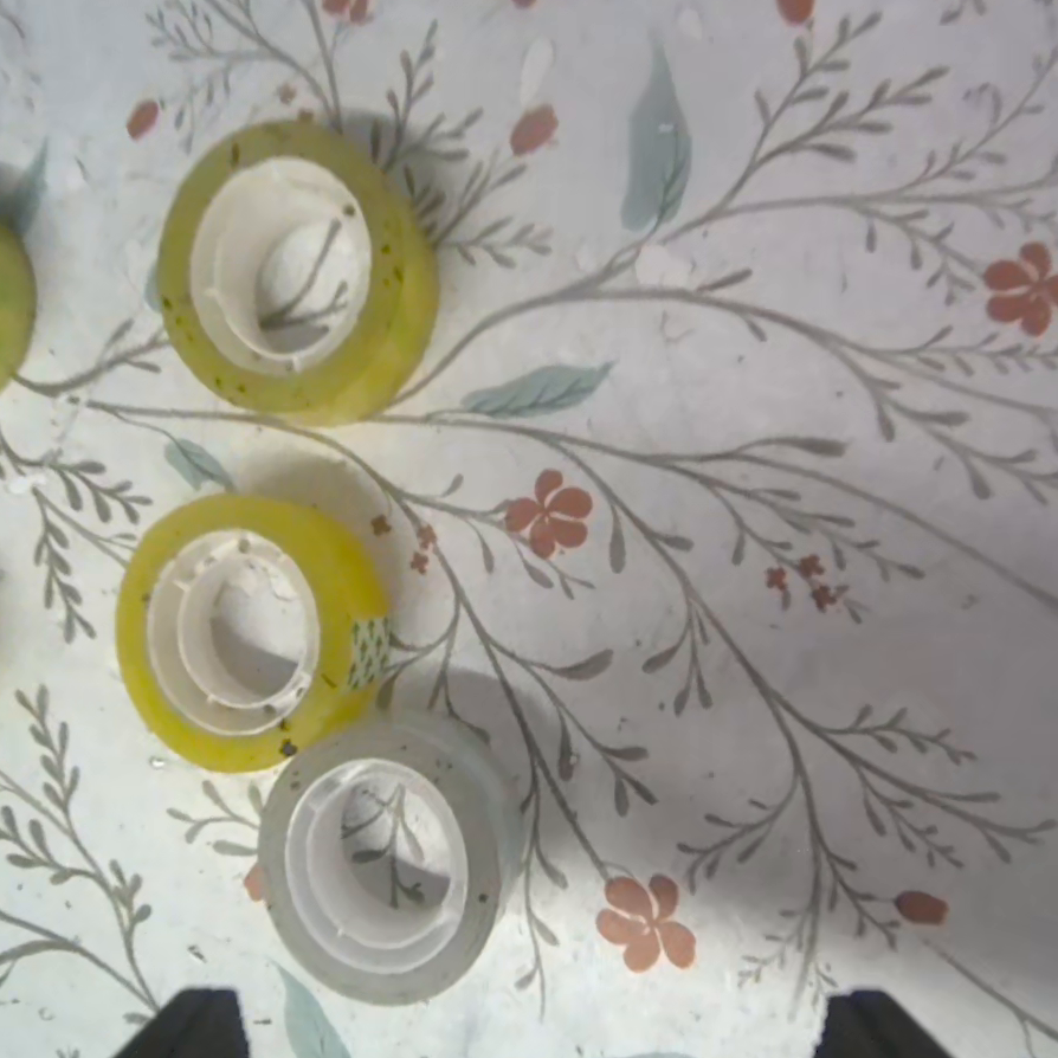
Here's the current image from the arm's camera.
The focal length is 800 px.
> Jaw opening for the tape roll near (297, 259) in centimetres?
5.1
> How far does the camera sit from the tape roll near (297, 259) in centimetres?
16.1
